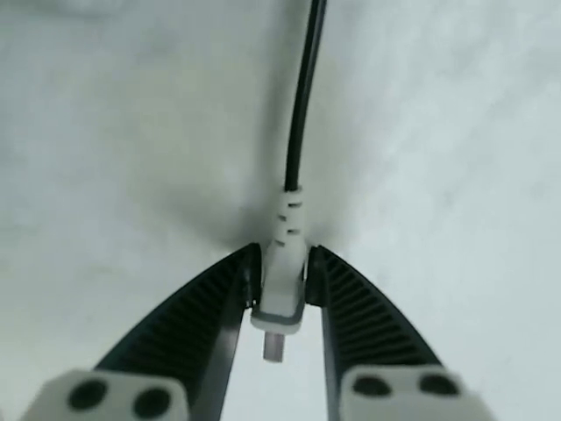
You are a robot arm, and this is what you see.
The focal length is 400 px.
Operator: Between point [24, 126] and the white two-prong plug at [281, 282], what's the distance?
Robot: About 8.3 cm.
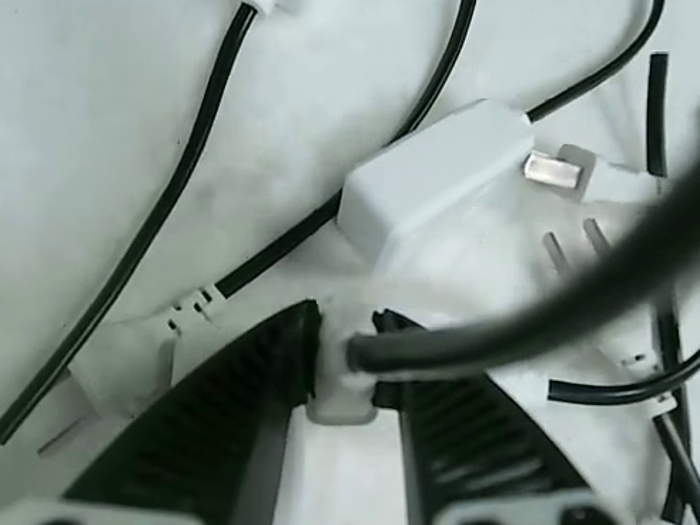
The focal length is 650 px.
Operator: Between point [619, 405] and the white plug at [335, 395], what's the distance?
Robot: About 8.8 cm.
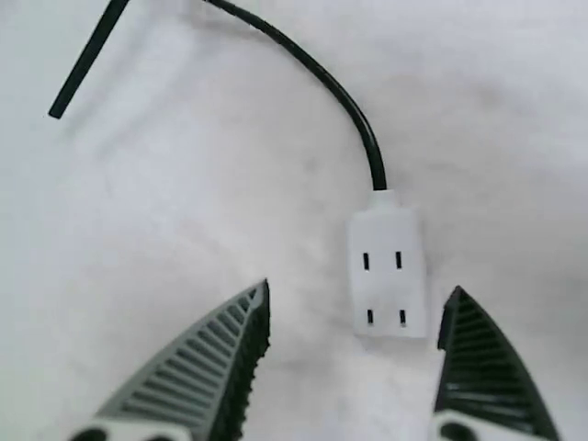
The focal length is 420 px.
Operator: Between the socket at [388, 266] and point [173, 60], what's the distance?
Robot: About 11.1 cm.
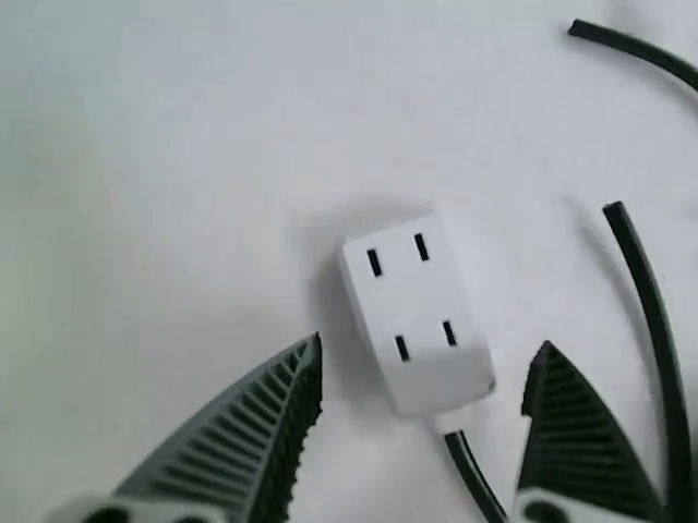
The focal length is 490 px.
Operator: Between the outlet socket at [413, 320] and point [123, 287], what's the distance?
Robot: About 8.7 cm.
